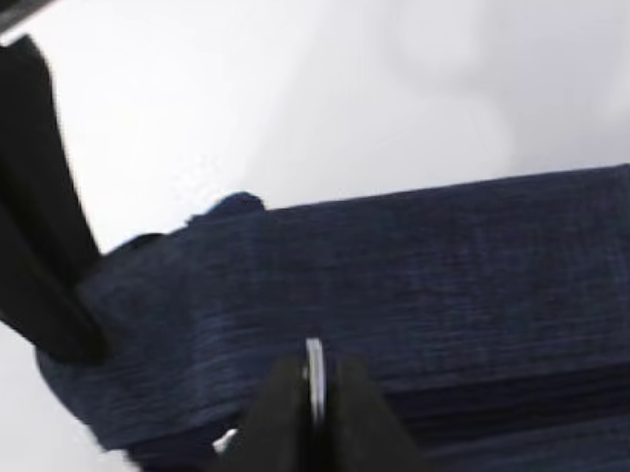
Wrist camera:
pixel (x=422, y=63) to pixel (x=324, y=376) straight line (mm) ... 338
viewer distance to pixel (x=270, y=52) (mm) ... 442
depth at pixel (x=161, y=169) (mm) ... 437
